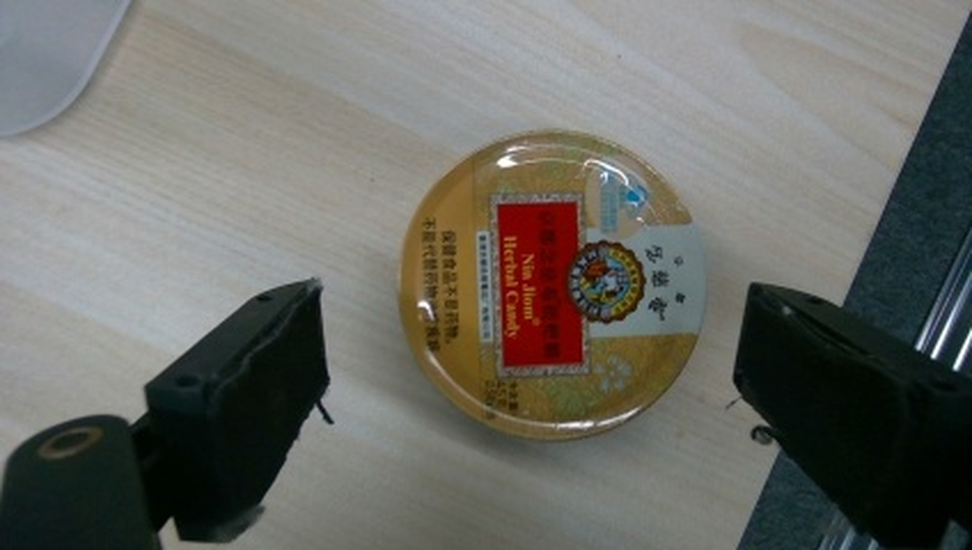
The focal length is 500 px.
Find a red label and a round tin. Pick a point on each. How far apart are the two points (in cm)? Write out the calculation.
Red label: pixel (542, 324), depth ~ 10.9 cm
Round tin: pixel (551, 292), depth ~ 10.9 cm
Difference across the image ~ 0.7 cm
Depth difference = 10.9 - 10.9 = 0.0 cm
Straight-line distance = sqrt(difference across the image**2 + depth difference**2) = sqrt(0.7**2 + 0.0**2) = 0.7 cm
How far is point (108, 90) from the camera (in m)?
0.130
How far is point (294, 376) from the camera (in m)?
0.082
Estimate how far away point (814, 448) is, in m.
0.075
